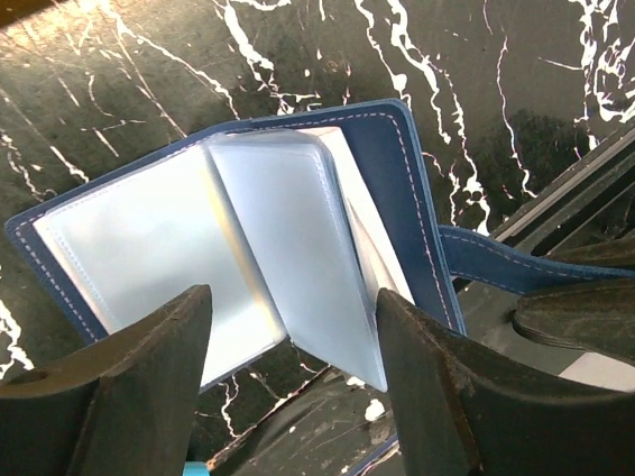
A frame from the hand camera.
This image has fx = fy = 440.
Q: How much distance separates the camera from the spot at (195,372)?
a: 5.0in b: 10.5in
A: a
Q: Does the spot at (613,228) lie farther from the camera than the spot at (46,226)?
a: Yes b: No
A: a
Q: I need to know which is nearer the camera, the spot at (537,7) or the spot at (288,197).
a: the spot at (288,197) b: the spot at (537,7)
A: a
Q: Could you estimate how far the spot at (247,301) is from the camera?
a: 14.9in b: 31.0in c: 7.2in d: 3.4in
A: c
Q: What's the distance from my viewpoint to the spot at (563,366)?
a: 12.6in b: 7.6in
A: a
